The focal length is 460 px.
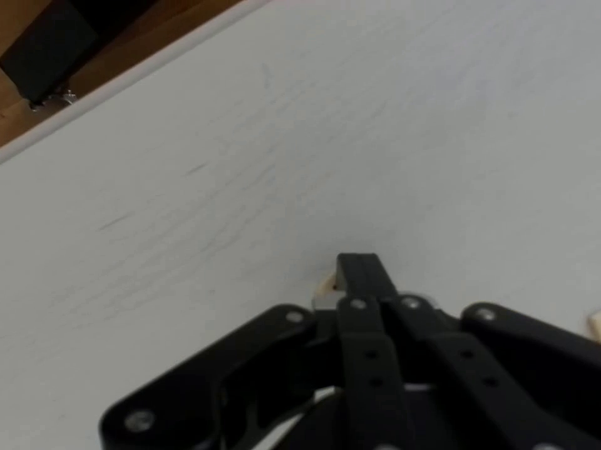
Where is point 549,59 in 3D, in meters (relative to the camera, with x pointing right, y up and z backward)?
(0.088, 0.059, -0.168)

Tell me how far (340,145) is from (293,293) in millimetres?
59

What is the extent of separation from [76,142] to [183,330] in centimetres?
8.0

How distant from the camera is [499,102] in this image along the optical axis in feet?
0.555

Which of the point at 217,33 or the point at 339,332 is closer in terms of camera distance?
the point at 339,332

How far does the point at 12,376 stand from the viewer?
0.176 m

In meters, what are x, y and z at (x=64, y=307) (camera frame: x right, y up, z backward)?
(-0.090, -0.032, -0.172)

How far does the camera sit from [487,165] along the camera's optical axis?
0.569 feet

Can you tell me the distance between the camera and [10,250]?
0.166m

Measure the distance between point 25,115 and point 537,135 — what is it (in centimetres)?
80.8

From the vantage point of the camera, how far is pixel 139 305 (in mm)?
174

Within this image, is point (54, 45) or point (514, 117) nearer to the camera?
point (514, 117)

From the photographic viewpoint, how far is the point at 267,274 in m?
0.175

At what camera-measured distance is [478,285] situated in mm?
182

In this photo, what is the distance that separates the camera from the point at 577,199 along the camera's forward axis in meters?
0.178

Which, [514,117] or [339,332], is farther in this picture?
[514,117]

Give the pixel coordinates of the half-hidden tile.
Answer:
(327,287)

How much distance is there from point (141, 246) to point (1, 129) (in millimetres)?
749
